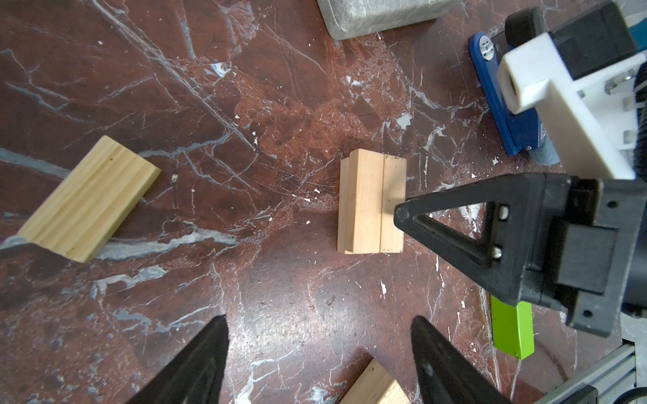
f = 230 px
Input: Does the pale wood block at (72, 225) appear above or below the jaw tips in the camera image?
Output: above
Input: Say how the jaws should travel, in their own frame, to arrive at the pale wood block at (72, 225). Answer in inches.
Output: left by 5.2; up by 0.9; forward by 1.7
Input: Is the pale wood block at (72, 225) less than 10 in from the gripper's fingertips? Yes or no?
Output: yes
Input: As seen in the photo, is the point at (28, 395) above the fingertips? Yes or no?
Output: no
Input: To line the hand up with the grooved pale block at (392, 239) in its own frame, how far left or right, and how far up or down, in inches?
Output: right by 2.3; down by 0.9
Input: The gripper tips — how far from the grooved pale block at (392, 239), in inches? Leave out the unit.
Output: 4.4
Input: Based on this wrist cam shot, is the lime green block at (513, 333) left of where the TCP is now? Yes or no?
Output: no
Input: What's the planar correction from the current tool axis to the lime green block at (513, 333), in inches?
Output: right by 8.8; down by 6.1
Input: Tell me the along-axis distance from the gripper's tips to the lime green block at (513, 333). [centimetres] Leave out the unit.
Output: 10.5
